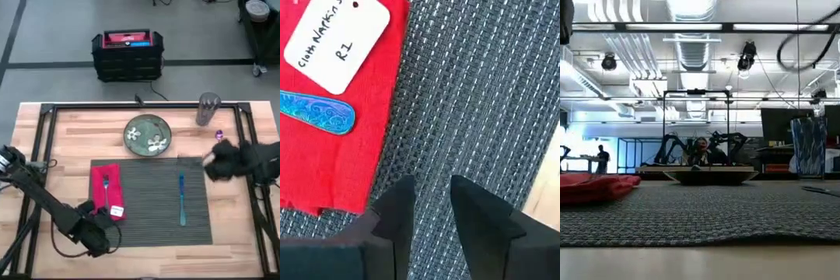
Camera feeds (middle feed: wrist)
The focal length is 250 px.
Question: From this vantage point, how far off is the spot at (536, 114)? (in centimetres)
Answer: approx. 15 cm

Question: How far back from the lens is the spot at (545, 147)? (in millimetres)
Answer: approx. 155 mm

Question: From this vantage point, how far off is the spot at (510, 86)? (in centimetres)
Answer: approx. 15 cm

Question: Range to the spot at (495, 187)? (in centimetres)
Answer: approx. 15 cm

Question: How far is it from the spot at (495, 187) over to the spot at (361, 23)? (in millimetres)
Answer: approx. 117 mm

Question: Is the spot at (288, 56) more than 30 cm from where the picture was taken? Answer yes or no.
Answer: no

